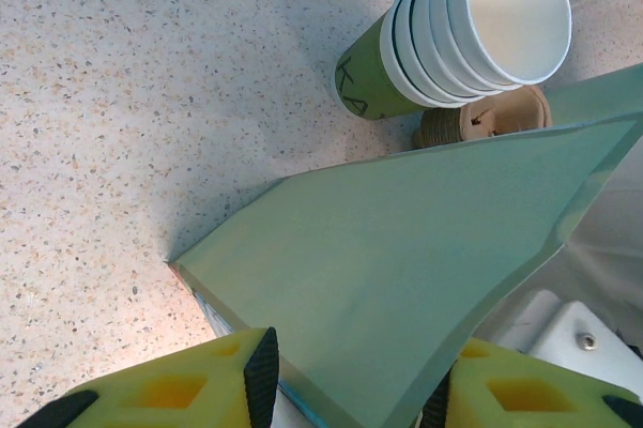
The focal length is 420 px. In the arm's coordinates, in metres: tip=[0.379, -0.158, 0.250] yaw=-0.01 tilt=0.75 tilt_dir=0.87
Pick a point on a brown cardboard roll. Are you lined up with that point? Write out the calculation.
Brown cardboard roll: at (494, 117)
Going straight down, the gripper lands at: (348, 349)
Offset right in the image ≈ 0.253 m
Offset up in the image ≈ 0.130 m
Image right, in the arm's axes = (cos(yaw), sin(yaw)) = (cos(-0.01), sin(-0.01)) = (1.000, -0.010)
Image up, in the arm's axes = (-sin(yaw), cos(yaw)) = (0.010, 1.000)
Move = offset right × image right + offset up × image up = 0.253 × (1.000, -0.010) + 0.130 × (0.010, 1.000) = (0.254, 0.127) m
Goal = tip + move = (0.379, -0.158) + (0.254, 0.127) = (0.633, -0.031) m
Length of the move = √(0.254² + 0.127²) = 0.284 m
Lined up (within 0.02 m)? 0.284 ≥ 0.02, so no
